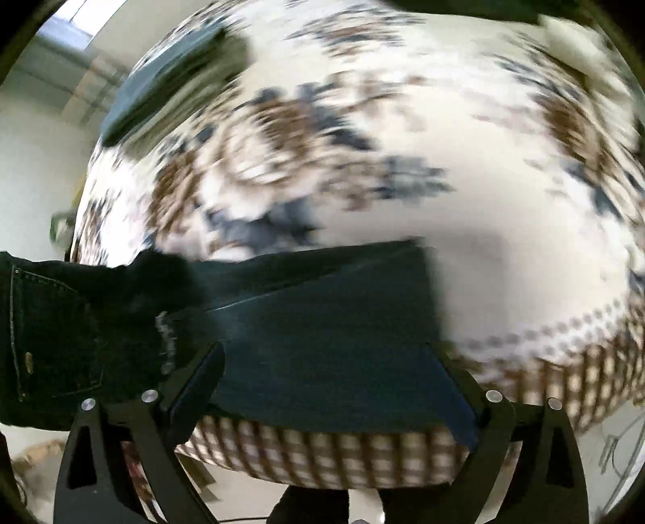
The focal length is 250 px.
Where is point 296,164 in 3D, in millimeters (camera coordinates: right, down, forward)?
(-35, -137, 282)

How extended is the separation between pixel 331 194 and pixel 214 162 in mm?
216

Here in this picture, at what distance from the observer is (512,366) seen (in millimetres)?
183

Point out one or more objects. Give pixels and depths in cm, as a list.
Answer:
- dark blue jeans (322,322): 23.3 cm
- floral blanket (403,161): 24.0 cm

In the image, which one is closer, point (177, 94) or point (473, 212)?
point (473, 212)

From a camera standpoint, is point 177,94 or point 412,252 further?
point 177,94

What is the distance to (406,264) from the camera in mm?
219

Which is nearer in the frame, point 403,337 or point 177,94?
point 403,337

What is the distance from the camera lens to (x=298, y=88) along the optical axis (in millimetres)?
298

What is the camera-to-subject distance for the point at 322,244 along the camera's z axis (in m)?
0.261

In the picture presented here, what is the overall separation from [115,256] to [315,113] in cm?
54.2

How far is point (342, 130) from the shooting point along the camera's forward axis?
26.7 centimetres

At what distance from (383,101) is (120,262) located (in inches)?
23.60

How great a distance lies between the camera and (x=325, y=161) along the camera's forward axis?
270mm

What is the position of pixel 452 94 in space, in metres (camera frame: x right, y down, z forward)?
(0.167, -0.236, 0.223)

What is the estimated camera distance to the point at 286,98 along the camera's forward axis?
303mm

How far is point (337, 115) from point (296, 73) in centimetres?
14.6

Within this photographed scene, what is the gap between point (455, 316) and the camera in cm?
21.2
